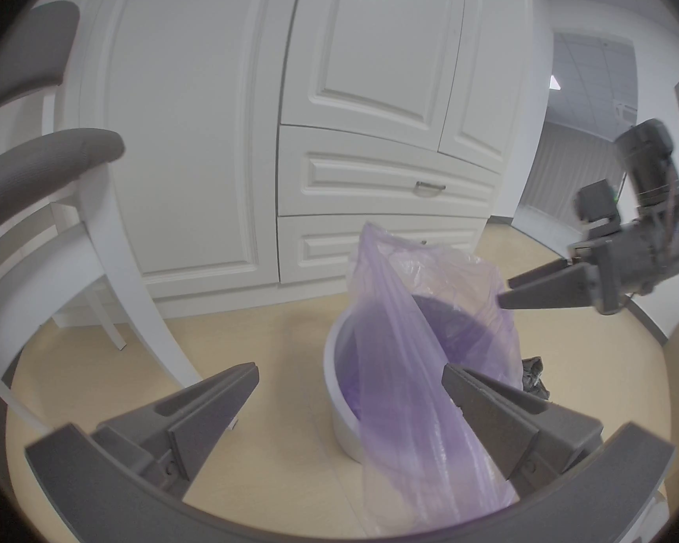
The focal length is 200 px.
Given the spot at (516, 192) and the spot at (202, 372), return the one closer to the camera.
the spot at (202, 372)
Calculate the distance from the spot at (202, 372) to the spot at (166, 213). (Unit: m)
0.334 metres
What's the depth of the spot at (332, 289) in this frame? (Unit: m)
0.607 metres
